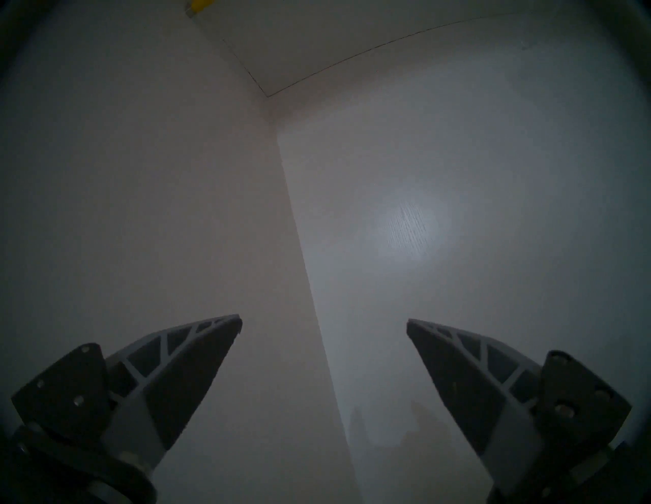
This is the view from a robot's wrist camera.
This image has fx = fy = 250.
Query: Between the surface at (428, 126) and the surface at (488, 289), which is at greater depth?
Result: surface at (428, 126)
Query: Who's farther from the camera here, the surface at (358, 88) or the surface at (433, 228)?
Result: surface at (358, 88)
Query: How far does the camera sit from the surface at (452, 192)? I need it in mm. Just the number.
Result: 360
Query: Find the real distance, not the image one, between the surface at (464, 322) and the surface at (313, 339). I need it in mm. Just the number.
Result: 211
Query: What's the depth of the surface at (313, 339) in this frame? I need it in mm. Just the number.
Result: 352
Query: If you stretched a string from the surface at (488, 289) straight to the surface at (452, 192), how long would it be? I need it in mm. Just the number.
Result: 150
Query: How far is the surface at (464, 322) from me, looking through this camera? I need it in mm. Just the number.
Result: 322
